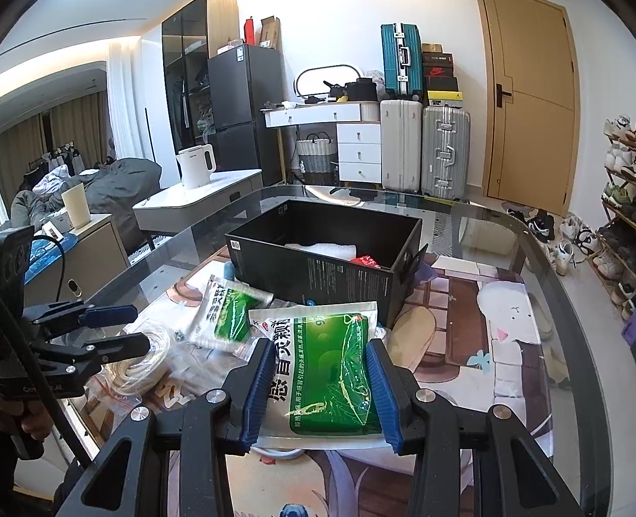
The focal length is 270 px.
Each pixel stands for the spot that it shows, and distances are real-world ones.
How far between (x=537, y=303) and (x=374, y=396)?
0.287m

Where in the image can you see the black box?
(319, 258)

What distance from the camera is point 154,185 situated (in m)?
1.654

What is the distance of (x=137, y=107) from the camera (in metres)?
2.468

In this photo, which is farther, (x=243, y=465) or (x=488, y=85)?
(x=488, y=85)

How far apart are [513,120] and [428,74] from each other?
84.7 cm

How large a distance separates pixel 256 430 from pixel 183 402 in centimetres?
14.7

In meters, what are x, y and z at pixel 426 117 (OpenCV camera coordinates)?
(0.738, -0.993, 1.543)

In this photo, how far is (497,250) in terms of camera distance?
356 mm

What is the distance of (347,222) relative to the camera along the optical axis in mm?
313

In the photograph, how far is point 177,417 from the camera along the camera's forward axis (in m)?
0.064

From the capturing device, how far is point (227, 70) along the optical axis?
1.869m

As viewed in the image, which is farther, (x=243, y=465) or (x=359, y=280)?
(x=359, y=280)

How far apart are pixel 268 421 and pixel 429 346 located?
6.65 inches

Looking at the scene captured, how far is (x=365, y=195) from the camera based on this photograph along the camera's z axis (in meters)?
0.604

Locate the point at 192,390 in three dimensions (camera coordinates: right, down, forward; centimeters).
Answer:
(-10.5, 10.7, 18.2)

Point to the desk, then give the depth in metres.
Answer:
(535, 258), 0.328 metres

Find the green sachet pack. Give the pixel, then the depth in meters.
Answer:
(329, 370), 0.106 meters

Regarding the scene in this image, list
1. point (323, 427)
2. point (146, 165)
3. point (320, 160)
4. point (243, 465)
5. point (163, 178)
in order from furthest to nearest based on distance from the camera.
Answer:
point (163, 178) > point (320, 160) > point (146, 165) > point (243, 465) > point (323, 427)

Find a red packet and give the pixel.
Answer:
(365, 261)

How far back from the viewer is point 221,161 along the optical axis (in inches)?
95.91
